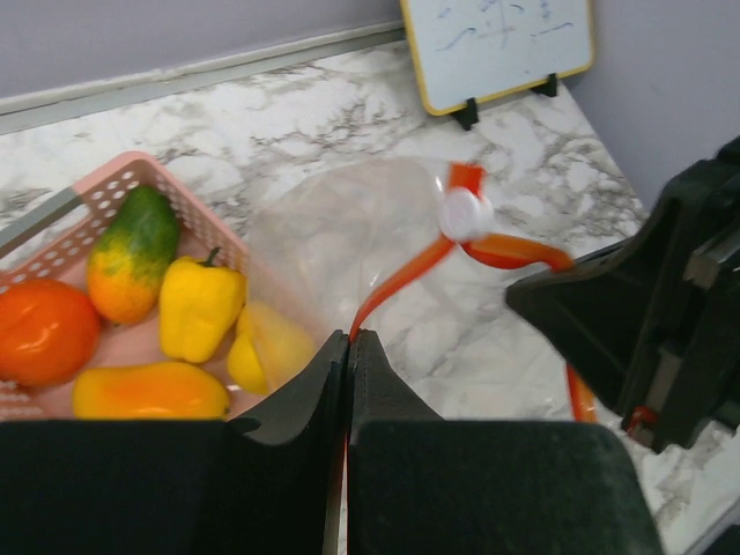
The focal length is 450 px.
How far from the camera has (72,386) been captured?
1.266 feet

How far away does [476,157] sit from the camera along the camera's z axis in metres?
0.581

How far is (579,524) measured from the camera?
0.095 feet

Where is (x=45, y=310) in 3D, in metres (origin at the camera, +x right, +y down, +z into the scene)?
(-0.257, 0.021, 0.351)

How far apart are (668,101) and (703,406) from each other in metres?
0.604

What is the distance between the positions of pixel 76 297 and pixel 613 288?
39.2 centimetres

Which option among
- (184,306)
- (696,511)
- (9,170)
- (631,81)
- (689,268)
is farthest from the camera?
(631,81)

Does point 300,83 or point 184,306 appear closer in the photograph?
point 184,306

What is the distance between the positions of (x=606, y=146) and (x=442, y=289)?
39.6 centimetres

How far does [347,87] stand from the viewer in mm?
562

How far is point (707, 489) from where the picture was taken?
1.718 feet

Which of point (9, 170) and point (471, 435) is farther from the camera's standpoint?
point (9, 170)

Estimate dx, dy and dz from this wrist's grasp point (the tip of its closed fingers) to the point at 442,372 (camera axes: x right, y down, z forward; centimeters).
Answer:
(7.9, 7.6, 33.3)

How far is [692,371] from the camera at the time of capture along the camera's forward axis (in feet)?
0.451

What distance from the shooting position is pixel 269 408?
84mm

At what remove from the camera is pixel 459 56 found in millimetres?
547

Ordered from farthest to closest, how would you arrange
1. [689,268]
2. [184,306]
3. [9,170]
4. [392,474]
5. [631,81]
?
[631,81], [9,170], [184,306], [689,268], [392,474]

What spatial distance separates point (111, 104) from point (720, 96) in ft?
2.303

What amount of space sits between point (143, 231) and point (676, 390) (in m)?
0.386

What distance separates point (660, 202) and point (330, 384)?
11.0 cm

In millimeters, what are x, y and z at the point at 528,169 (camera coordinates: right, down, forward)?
(205, -151, 598)

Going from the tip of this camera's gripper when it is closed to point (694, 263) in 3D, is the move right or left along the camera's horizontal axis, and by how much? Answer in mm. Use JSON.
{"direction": "right", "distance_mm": 97}

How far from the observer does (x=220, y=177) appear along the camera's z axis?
483 mm

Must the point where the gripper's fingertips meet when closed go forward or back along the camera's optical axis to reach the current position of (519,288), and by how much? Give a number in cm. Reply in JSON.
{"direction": "forward", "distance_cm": 7.4}

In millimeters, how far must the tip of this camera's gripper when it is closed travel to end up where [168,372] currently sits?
276

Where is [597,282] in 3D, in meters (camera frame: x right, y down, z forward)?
(0.088, 0.000, 0.178)

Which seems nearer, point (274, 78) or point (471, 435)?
point (471, 435)
